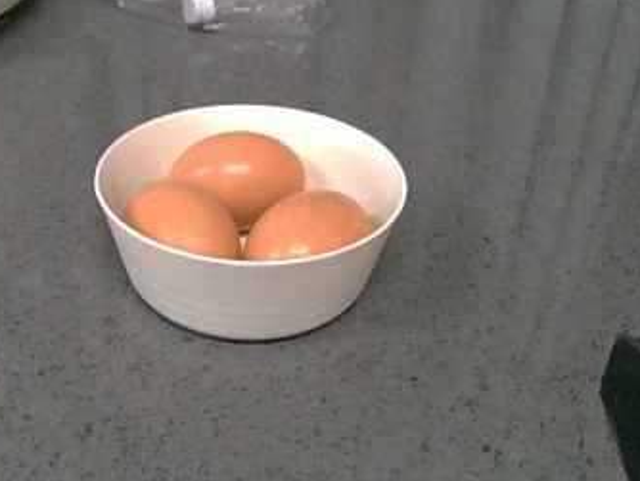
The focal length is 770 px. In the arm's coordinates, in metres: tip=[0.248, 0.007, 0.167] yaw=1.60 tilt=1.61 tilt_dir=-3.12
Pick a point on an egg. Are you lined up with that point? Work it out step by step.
Egg: at (234, 171)
Going straight down, the gripper lands: below the image
Error right in the image ≈ -0.004 m
Error up in the image ≈ 0.192 m
Image right, in the arm's axes = (cos(yaw), sin(yaw)) = (cos(1.60), sin(1.60)) = (-0.029, 1.000)
Image up, in the arm's axes = (-sin(yaw), cos(yaw)) = (-1.000, -0.029)
Move = error right × image right + error up × image up = -0.004 × (-0.029, 1.000) + 0.192 × (-1.000, -0.029) = (-0.192, -0.010) m
Goal = tip + move = (0.248, 0.007) + (-0.192, -0.010) = (0.056, -0.003) m
Length of the move = √((-0.192)² + (-0.010)²) = 0.192 m
Lined up (within 0.02 m)? 0.192 ≥ 0.02, so no
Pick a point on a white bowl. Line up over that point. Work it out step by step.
White bowl: at (250, 273)
Going straight down, the gripper lands: below the image
Error right in the image ≈ 0.000 m
Error up in the image ≈ 0.124 m
Image right, in the arm's axes = (cos(yaw), sin(yaw)) = (cos(1.60), sin(1.60)) = (-0.029, 1.000)
Image up, in the arm's axes = (-sin(yaw), cos(yaw)) = (-1.000, -0.029)
Move = error right × image right + error up × image up = 0.000 × (-0.029, 1.000) + 0.124 × (-1.000, -0.029) = (-0.124, -0.004) m
Goal = tip + move = (0.248, 0.007) + (-0.124, -0.004) = (0.124, 0.003) m
Length of the move = √((-0.124)² + (-0.004)²) = 0.124 m
Lined up to begin with (within 0.02 m)? 0.124 ≥ 0.02, so no
